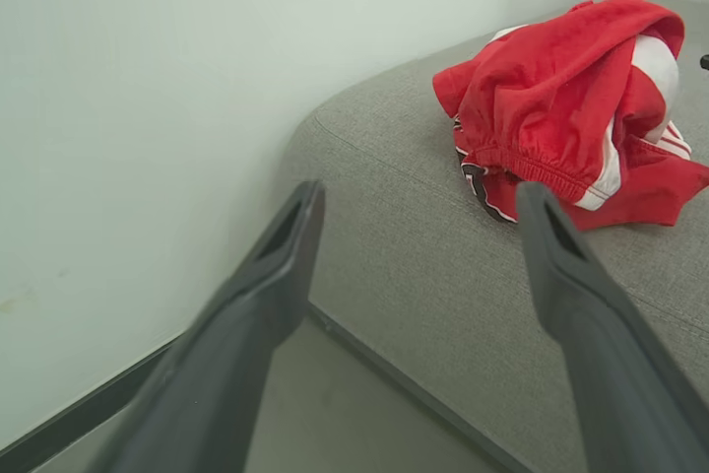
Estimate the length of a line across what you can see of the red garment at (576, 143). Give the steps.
Physical size ≈ 15.7 cm
Opposite edges: (550, 20), (595, 227)
Size in pixels = sqrt((595 - 550)^2 + (227 - 20)^2) = 212 px
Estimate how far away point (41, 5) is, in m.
0.331
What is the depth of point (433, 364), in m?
0.446
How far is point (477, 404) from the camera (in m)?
0.429
